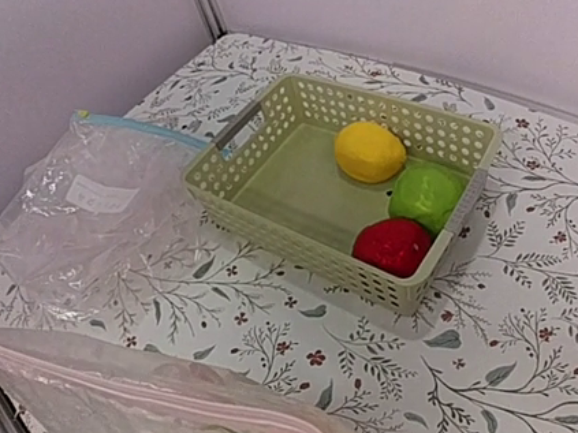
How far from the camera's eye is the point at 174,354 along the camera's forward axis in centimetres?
46.5

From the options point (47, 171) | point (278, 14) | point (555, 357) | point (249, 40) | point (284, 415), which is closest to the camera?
point (284, 415)

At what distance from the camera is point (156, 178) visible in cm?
53.7

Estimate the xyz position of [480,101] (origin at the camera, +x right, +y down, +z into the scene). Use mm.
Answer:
(259, -158, 585)

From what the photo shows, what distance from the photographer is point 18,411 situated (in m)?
0.46

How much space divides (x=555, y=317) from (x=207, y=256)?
381 millimetres

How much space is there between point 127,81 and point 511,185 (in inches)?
27.36

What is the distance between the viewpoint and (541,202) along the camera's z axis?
0.46 m

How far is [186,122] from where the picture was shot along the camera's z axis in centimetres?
72.3

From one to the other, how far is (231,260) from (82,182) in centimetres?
23.2

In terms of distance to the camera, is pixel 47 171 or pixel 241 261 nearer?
pixel 241 261

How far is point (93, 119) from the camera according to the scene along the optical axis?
62.3 centimetres

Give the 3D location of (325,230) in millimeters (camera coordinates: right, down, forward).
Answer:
(41, 15, 511)

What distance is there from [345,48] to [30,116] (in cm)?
54.6

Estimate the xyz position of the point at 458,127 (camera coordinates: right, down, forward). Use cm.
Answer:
(18.0, -9.5, 46.8)

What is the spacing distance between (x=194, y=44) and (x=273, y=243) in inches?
24.23

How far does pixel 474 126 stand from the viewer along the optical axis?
453 mm

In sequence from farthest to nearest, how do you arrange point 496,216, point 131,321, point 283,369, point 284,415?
point 131,321, point 496,216, point 283,369, point 284,415

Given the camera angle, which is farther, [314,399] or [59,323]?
[59,323]

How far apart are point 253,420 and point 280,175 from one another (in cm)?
48.9

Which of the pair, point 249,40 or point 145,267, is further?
point 249,40

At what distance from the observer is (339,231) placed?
1.657 feet

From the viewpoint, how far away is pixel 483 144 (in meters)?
0.46
